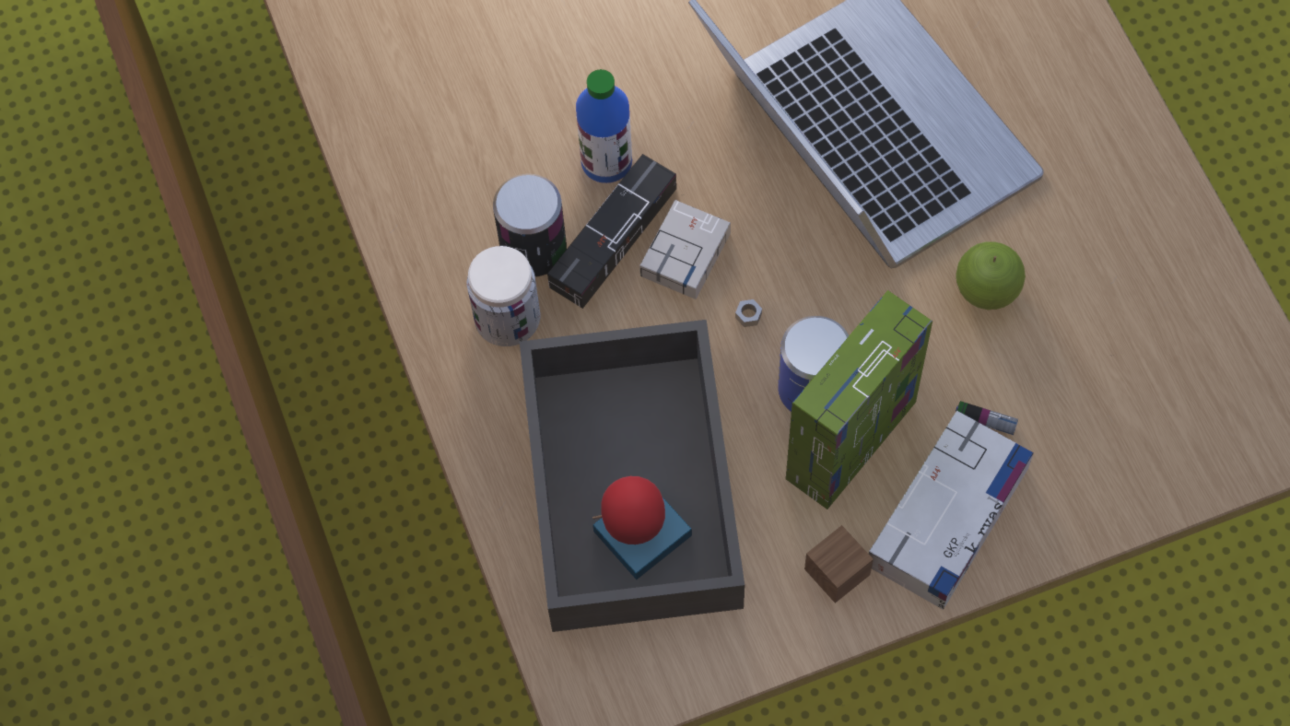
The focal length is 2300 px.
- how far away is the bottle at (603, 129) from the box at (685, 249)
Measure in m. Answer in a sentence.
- The segment joining the box at (685, 249) and the bottle at (603, 129) has a length of 0.16 m.
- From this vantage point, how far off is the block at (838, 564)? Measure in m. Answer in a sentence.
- By my estimate, the block at (838, 564) is 2.35 m from the camera.
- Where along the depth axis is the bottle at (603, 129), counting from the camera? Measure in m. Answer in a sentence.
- From the lens, the bottle at (603, 129) is about 2.49 m away.
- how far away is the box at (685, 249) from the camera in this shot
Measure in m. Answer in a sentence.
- The distance from the camera to the box at (685, 249) is 2.53 m.
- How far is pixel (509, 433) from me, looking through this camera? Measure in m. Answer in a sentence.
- From where the picture was taken, pixel (509, 433) is about 2.47 m away.
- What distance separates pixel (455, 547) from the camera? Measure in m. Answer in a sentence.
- By my estimate, pixel (455, 547) is 3.16 m from the camera.
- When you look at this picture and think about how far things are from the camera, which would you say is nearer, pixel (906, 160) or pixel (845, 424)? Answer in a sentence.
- Comparing pixel (906, 160) and pixel (845, 424), the smaller distance from the camera belongs to pixel (845, 424).
